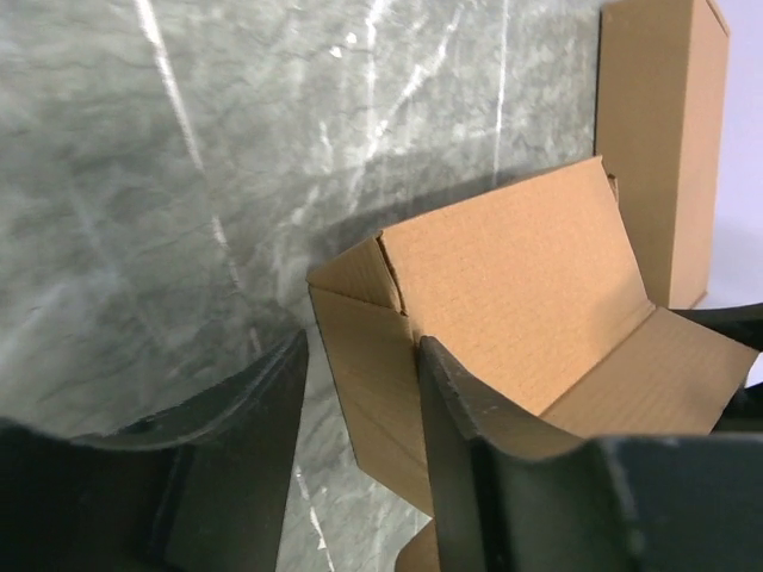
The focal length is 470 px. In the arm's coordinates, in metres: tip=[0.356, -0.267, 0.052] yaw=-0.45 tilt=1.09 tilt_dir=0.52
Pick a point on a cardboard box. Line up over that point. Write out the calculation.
Cardboard box: pixel (663, 58)
Spot straight below the gripper: (288, 330)
Gap right in the image ≈ 0.292 m
Gap up in the image ≈ 0.178 m
Image right, in the arm's axes = (cos(yaw), sin(yaw)) = (cos(-0.45), sin(-0.45)) = (0.900, -0.435)
Image up, in the arm's axes = (-sin(yaw), cos(yaw)) = (0.435, 0.900)
Move = gap right × image right + gap up × image up = 0.292 × (0.900, -0.435) + 0.178 × (0.435, 0.900) = (0.340, 0.033) m
New position = tip + move = (0.356, -0.267) + (0.340, 0.033) = (0.696, -0.234) m
Length of the move = √(0.340² + 0.033²) = 0.342 m
Lined up to begin with (within 0.02 m)? 0.342 ≥ 0.02, so no
